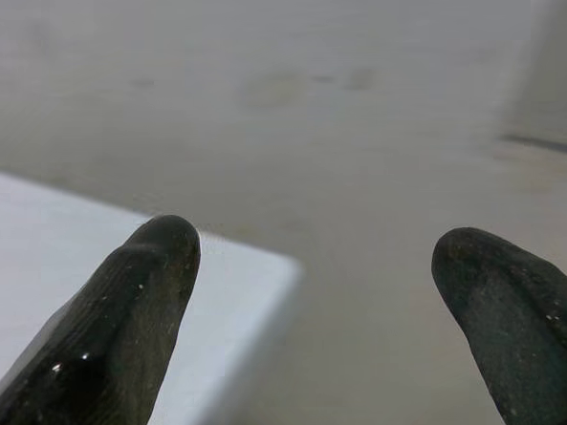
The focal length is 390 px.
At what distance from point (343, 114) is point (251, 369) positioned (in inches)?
10.73

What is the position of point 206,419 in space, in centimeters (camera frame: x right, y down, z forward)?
(-4.4, 11.9, 22.1)

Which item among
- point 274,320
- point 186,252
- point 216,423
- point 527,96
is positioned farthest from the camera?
point 527,96

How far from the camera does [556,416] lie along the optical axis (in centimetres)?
6.1

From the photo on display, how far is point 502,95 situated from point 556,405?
0.351m

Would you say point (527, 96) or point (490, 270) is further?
point (527, 96)

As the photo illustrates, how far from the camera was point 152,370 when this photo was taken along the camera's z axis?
0.073 meters

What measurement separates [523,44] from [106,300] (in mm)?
383

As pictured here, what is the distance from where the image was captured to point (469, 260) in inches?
3.38

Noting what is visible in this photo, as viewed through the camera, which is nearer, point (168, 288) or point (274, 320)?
point (168, 288)

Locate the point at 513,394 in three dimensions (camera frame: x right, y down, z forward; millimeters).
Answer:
(43, 34, 70)

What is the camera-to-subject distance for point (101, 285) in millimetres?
66

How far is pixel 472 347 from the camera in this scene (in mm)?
85

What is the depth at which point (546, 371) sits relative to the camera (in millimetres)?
62

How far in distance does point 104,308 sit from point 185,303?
3.2cm

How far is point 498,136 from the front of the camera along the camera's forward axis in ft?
1.174

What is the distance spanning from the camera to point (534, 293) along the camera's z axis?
0.067 metres

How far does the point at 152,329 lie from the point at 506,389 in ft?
0.223

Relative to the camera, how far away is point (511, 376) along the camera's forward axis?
0.071m

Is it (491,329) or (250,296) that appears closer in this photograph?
(491,329)

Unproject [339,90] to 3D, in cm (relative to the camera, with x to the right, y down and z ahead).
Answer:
(5.9, -12.8, 39.7)

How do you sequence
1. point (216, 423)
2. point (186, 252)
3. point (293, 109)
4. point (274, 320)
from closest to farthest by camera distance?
point (186, 252) < point (216, 423) < point (274, 320) < point (293, 109)

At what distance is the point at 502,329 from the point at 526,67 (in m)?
0.340
